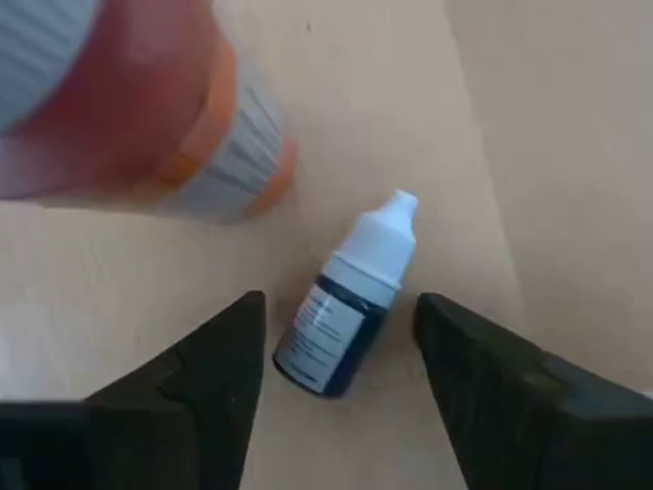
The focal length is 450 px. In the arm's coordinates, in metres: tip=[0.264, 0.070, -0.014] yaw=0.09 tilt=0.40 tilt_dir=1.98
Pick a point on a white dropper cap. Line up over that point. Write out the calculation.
White dropper cap: pixel (380, 245)
Spot straight below the gripper: (350, 319)
Error right in the image ~ 0.007 m
Error up in the image ~ 0.018 m
Image right, in the arm's axes = (cos(yaw), sin(yaw)) = (cos(0.09), sin(0.09)) = (0.996, 0.090)
Image up, in the arm's axes = (-sin(yaw), cos(yaw)) = (-0.090, 0.996)
Move = error right * image right + error up * image up = 0.007 * (0.996, 0.090) + 0.018 * (-0.090, 0.996) = (0.005, 0.019) m
Goal = tip + move = (0.264, 0.070) + (0.005, 0.019) = (0.269, 0.089) m
Length of the move = sqrt(0.005**2 + 0.019**2) = 0.01965 m
Already lined up (within 0.02 m)? 0.01965 < 0.02, so yes
